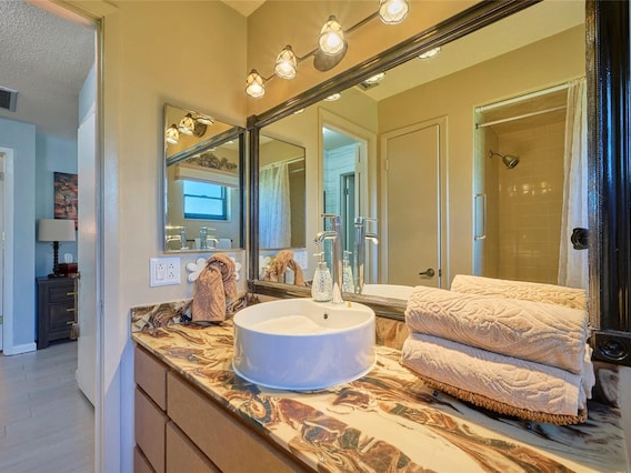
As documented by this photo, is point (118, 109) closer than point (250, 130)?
Yes

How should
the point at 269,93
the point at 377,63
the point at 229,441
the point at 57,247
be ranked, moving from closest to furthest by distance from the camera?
the point at 229,441 < the point at 377,63 < the point at 269,93 < the point at 57,247

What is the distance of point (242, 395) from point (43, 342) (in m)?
3.85

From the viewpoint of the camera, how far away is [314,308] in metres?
1.13

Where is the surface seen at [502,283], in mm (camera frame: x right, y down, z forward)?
(530, 134, 807)

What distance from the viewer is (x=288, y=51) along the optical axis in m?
1.34

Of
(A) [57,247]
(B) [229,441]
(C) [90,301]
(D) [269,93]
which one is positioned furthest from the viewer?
(A) [57,247]

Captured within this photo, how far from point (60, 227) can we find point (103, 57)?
3.14m

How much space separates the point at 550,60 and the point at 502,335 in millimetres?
748

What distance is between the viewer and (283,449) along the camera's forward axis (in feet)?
1.92

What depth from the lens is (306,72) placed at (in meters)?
1.36

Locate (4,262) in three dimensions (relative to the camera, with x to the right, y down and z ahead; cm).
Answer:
(-319, 27, 308)

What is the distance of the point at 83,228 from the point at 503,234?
2536mm

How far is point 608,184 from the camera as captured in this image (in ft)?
2.10

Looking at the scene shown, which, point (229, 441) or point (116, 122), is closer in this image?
point (229, 441)

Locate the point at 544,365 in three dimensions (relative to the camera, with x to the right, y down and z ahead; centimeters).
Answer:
(46, 26, 57)

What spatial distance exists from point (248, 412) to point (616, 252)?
90cm

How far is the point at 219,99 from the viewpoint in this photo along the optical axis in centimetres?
156

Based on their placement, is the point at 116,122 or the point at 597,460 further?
the point at 116,122

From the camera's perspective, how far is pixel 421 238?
41.0 inches

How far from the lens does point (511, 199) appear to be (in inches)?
32.3

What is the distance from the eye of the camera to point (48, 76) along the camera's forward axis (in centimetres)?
224

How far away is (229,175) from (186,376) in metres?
1.07
